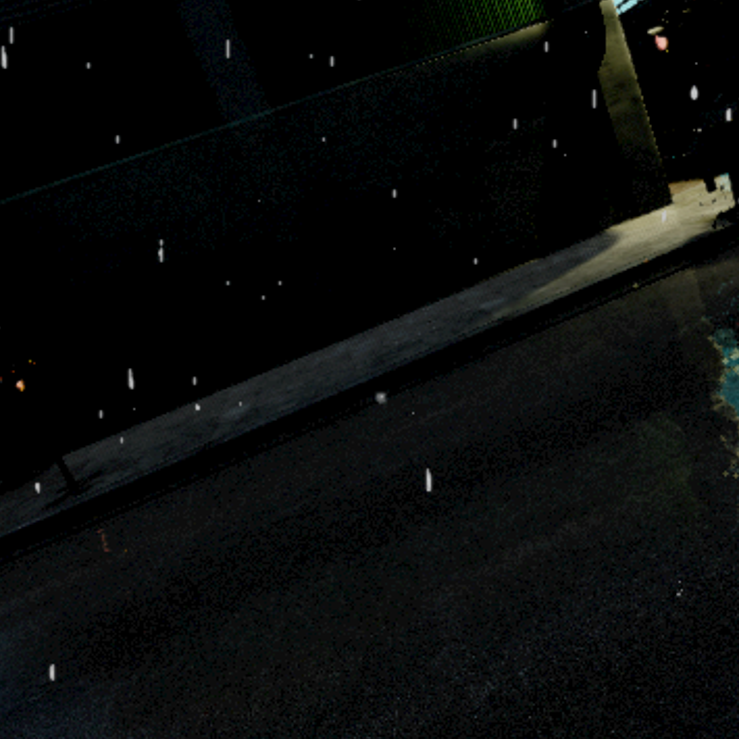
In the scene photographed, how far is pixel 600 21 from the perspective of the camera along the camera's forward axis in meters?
12.6

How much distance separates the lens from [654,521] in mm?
4764

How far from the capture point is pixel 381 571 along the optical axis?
228 inches

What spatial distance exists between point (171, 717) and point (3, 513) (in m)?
8.04

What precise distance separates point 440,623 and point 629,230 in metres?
11.5

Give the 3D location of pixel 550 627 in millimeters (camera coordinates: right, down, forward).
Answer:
(1182, 1616, 4288)

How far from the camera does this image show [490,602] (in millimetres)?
4784

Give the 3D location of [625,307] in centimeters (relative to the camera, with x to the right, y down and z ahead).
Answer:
(397, -97, 973)

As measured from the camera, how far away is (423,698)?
425 centimetres

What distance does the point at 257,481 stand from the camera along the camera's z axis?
9.19 meters

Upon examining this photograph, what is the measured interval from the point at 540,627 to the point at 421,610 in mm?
1013

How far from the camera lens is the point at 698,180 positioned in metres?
16.7

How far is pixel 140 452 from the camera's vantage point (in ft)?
39.9

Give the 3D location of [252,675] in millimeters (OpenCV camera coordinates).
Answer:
(-781, 2181, 5271)

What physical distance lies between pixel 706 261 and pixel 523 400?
4866 millimetres

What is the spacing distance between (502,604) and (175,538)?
4.95 metres

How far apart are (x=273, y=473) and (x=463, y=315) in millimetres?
4936

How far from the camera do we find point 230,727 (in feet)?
15.9
